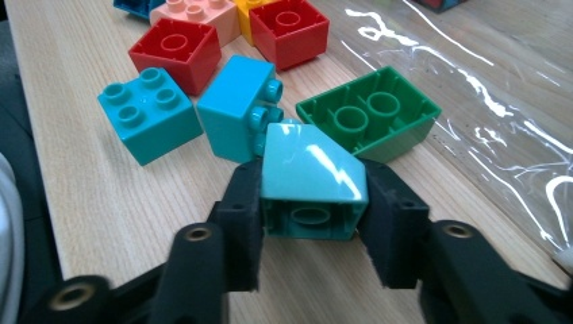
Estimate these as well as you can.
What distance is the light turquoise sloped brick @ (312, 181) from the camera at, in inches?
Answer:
3.2
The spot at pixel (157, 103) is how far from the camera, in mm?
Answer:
122
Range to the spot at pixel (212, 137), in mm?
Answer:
120
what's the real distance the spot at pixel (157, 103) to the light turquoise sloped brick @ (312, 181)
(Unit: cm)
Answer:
7.9
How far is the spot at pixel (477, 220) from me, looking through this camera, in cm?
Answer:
11.4
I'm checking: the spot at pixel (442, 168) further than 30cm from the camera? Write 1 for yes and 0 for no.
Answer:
0
